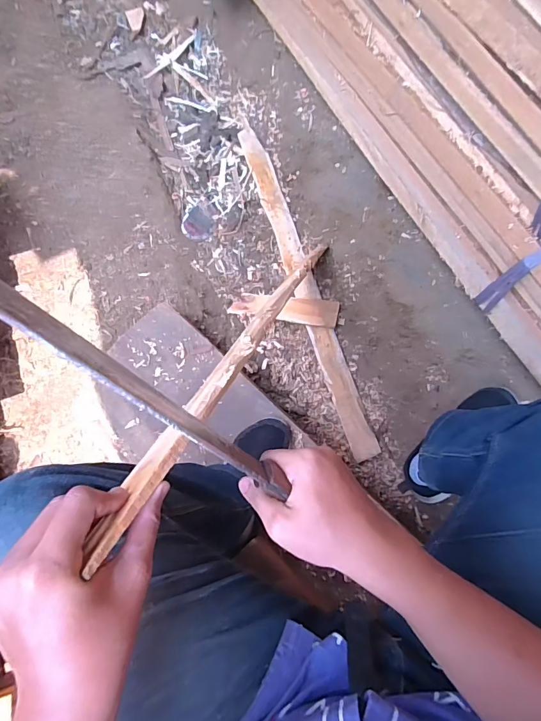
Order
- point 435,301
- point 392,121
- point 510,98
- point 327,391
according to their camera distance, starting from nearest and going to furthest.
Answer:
point 510,98 → point 392,121 → point 435,301 → point 327,391

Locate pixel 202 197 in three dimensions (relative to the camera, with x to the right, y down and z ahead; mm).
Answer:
(-172, -413, 1027)

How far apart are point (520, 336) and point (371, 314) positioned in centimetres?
30.2

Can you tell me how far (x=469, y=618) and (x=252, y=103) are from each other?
45.20 inches

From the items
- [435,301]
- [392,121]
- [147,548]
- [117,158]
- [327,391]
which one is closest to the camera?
[147,548]

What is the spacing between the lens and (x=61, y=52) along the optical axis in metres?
1.18

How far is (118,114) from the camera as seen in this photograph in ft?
3.48

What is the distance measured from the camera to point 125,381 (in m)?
0.26

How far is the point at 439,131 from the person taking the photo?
2.178 ft

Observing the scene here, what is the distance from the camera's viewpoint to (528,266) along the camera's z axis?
600 mm

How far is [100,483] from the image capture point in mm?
365

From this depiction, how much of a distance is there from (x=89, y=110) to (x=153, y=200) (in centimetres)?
33.2

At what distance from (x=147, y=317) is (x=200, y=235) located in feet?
1.02

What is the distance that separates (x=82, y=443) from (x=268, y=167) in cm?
78.3

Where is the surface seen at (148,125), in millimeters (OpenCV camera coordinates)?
(-329, -632, 1092)

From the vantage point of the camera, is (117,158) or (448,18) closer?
(448,18)

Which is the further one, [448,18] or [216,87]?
[216,87]

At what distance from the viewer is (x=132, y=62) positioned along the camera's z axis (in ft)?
3.71

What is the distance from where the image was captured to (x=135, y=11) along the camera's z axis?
3.877ft

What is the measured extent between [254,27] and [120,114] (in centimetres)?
40.2

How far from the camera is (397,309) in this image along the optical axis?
87.3 centimetres

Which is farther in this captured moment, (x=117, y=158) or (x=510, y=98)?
(x=117, y=158)

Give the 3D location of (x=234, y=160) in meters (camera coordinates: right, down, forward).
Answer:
(-0.091, -0.502, 1.021)
